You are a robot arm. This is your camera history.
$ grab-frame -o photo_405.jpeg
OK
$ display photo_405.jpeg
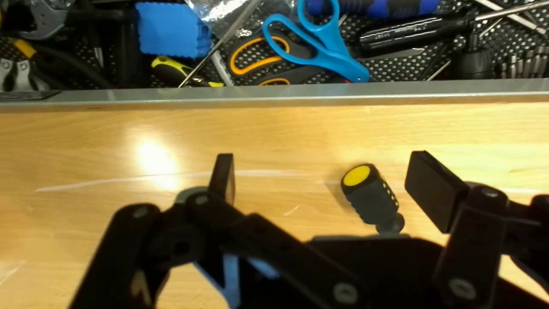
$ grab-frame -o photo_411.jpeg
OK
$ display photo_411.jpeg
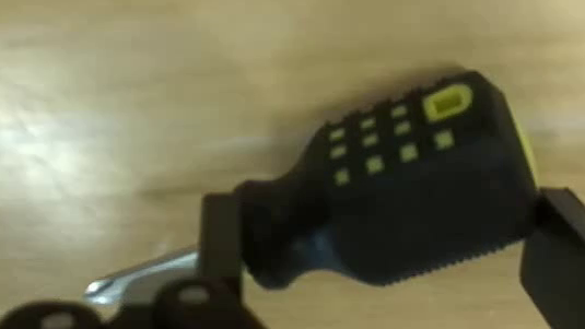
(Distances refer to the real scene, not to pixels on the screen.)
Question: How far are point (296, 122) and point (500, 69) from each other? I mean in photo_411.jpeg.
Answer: 4.9 cm

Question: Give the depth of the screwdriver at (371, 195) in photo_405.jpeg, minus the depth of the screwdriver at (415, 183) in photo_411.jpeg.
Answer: 11.5 cm

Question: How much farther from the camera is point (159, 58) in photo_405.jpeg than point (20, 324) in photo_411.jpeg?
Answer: 23.0 cm

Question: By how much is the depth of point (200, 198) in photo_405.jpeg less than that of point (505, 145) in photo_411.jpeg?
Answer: 4.5 cm

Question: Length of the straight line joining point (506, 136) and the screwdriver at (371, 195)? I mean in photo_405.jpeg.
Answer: 12.1 cm

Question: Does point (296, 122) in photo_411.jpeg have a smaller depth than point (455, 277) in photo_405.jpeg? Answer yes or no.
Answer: no

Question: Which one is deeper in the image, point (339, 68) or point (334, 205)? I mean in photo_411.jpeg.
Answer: point (339, 68)

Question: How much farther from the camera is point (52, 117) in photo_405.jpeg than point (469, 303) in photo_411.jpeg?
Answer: 5.8 cm

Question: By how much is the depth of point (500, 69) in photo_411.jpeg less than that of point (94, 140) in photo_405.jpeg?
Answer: 9.3 cm

